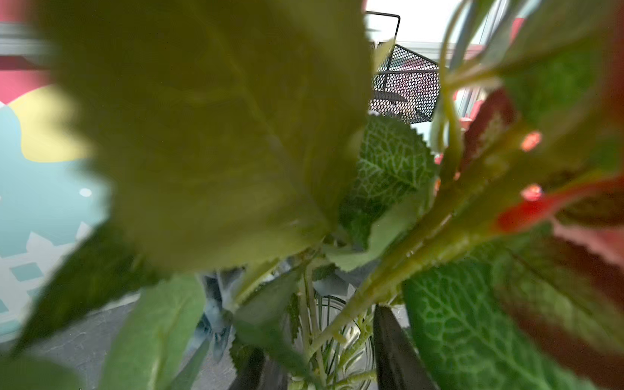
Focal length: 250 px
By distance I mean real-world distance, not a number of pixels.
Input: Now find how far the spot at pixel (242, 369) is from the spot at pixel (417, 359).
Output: Best guess: 0.047 m.
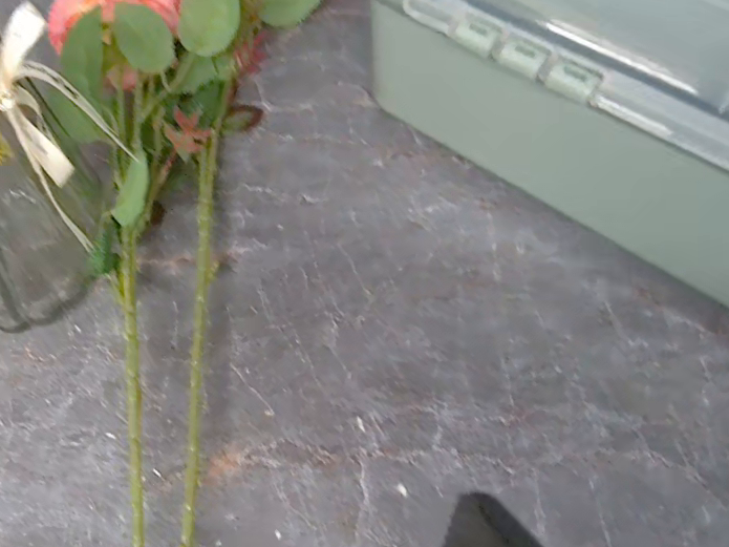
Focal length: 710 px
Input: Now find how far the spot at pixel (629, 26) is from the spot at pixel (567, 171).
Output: Best guess: 0.079 m.
